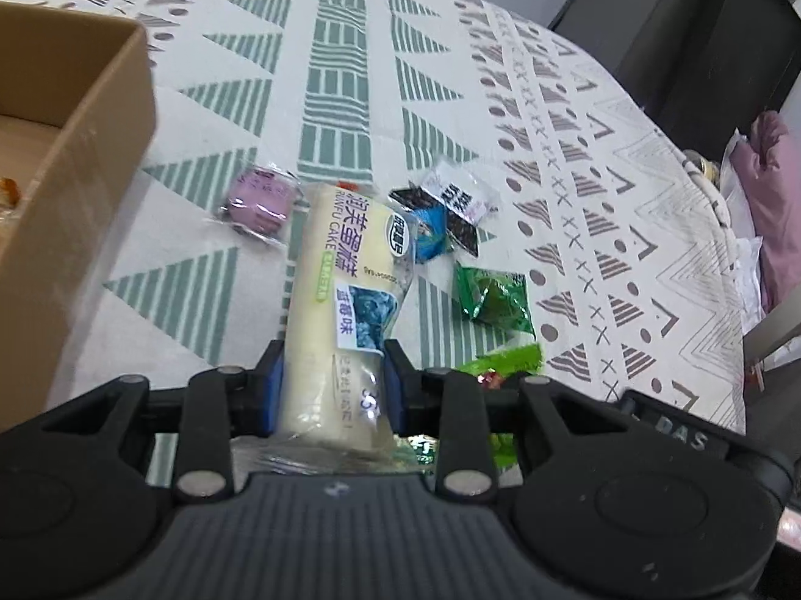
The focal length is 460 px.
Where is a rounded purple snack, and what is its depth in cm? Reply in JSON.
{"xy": [258, 200], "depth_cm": 26.2}
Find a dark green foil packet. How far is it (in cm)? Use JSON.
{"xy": [493, 302], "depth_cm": 26.9}
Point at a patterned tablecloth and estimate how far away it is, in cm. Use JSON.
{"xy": [342, 36], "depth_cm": 42.7}
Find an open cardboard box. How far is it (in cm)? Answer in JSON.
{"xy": [98, 200], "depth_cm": 19.5}
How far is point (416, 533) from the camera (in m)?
0.049
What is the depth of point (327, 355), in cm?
13.3
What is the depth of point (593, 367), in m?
0.293
